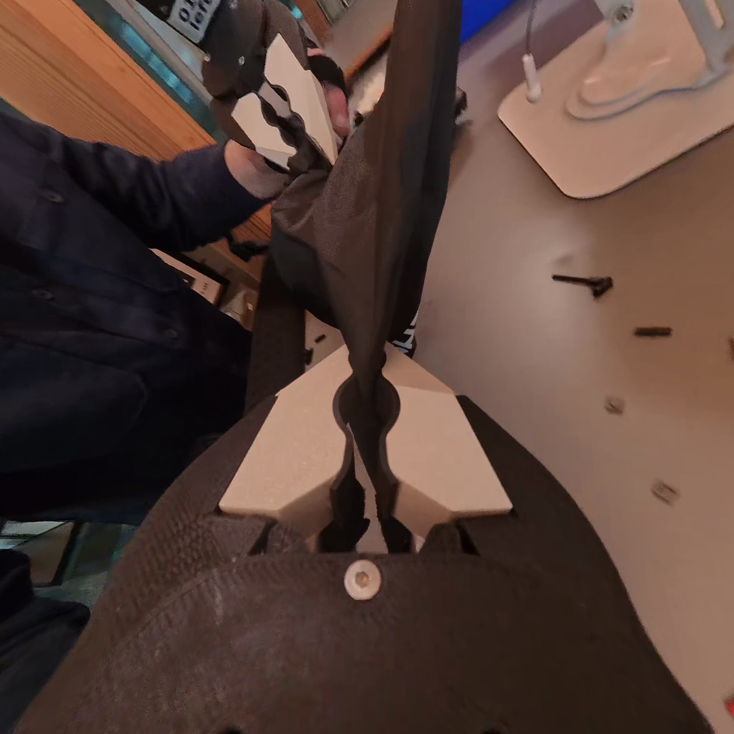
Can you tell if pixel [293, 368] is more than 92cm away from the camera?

No

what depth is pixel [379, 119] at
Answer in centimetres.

Depth: 11.5cm.

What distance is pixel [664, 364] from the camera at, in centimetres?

18.5cm.

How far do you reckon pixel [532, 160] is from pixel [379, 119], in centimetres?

About 28.0cm, straight-line.

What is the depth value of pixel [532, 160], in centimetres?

31.1cm, roughly.

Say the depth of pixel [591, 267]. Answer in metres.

Depth: 0.233m.

